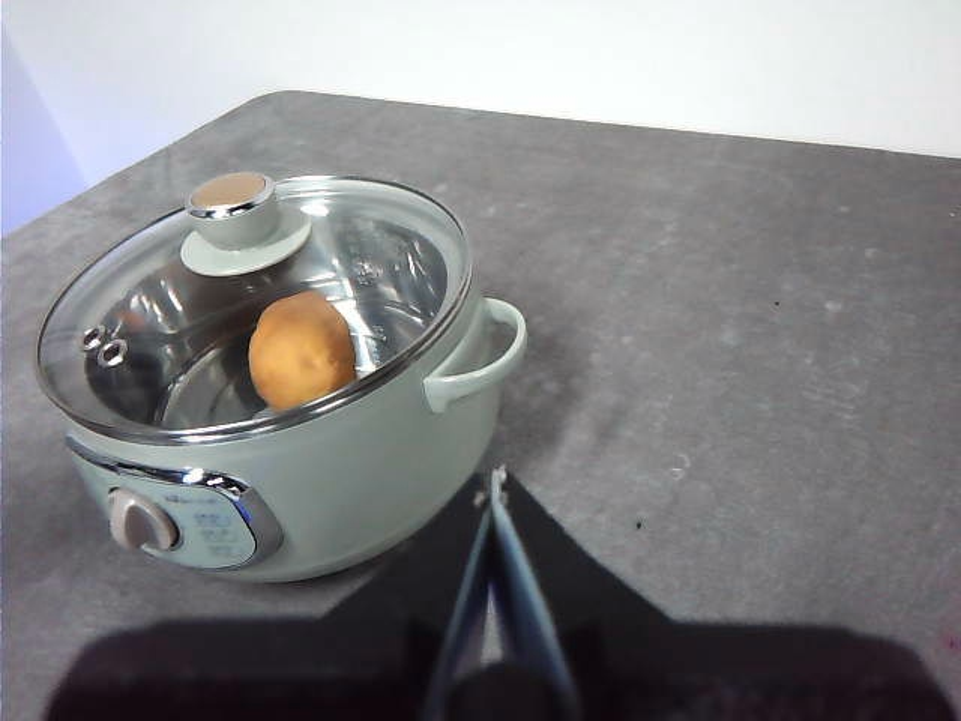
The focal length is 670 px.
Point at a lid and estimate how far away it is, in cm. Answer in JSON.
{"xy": [144, 338], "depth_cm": 41.7}
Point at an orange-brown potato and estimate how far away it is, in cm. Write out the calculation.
Position in the image: (302, 349)
Edge pixels: (249, 365), (347, 332)
Size in the image = sqrt((347 - 249)^2 + (365 - 332)^2) = 103 px
Real size ≈ 6.0 cm
Distance from the camera = focal length * real size / size in the image = 670 * 6.0 / 103 = 39.0 cm
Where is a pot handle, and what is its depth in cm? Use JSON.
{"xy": [442, 389], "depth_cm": 33.6}
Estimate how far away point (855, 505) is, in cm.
39.2
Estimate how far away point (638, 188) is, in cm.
69.1
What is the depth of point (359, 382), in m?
0.32
